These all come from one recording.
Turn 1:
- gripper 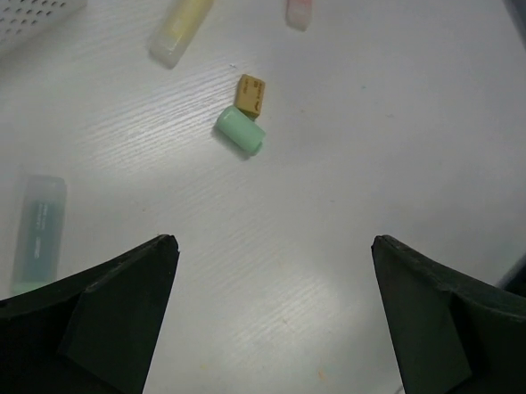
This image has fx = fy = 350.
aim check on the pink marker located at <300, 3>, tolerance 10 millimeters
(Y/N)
N.
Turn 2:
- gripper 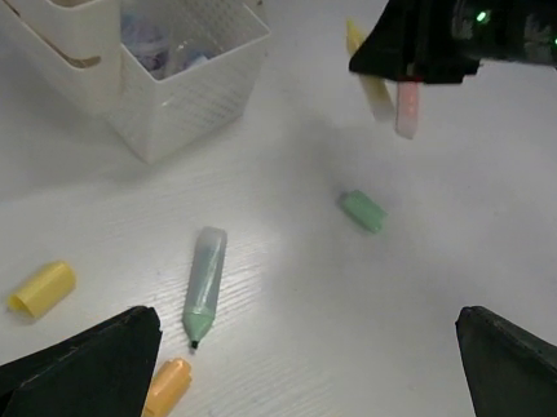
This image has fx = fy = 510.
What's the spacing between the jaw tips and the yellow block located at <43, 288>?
274 millimeters.
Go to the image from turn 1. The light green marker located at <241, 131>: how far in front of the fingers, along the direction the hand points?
Roughly 151 millimeters ahead of the tips.
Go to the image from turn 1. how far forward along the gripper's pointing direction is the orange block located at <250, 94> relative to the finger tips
186 millimeters along the approach axis.
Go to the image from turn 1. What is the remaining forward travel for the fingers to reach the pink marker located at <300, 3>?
The pink marker located at <300, 3>: 287 millimeters.
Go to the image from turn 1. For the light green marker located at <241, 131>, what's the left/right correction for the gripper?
It comes to 33 millimeters left.
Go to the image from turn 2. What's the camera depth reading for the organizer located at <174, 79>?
Somewhere near 361 millimeters.
